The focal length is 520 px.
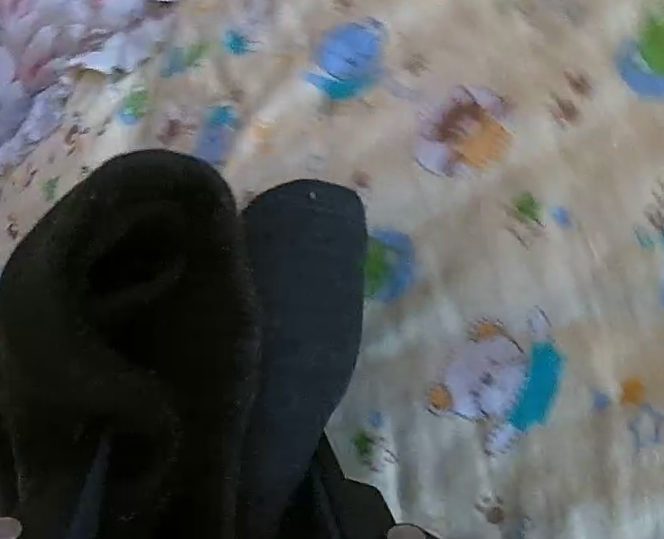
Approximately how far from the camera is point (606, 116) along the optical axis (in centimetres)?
11.9

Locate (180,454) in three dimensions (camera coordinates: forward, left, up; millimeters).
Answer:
(95, 29, -37)

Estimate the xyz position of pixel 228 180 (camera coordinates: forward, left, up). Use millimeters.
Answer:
(211, 42, 37)

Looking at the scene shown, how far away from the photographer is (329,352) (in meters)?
0.10

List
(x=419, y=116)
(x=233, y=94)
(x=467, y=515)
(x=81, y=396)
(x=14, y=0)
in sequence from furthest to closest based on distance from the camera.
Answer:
(x=14, y=0) → (x=233, y=94) → (x=419, y=116) → (x=467, y=515) → (x=81, y=396)

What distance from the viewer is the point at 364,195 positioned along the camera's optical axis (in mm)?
163

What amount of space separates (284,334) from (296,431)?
1.9 cm

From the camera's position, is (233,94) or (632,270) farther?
(233,94)

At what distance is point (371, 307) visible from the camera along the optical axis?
5.98 inches

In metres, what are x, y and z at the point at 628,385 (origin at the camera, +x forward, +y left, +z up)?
(0.102, -0.068, -0.024)

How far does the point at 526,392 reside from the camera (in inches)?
4.60

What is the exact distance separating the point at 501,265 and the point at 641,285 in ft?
0.12

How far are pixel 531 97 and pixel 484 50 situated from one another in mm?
24

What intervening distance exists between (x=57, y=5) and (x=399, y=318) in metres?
0.36

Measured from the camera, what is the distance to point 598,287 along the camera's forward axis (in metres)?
0.11

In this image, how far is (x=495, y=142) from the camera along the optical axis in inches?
5.46

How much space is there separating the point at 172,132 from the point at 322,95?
116 mm

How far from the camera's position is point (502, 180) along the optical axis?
13.5 cm

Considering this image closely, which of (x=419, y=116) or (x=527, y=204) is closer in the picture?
(x=527, y=204)

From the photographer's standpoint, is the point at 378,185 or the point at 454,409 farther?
the point at 378,185

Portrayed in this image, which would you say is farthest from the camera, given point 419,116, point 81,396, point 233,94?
point 233,94

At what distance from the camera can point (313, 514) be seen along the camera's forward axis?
90mm

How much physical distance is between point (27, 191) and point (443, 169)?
0.39 metres
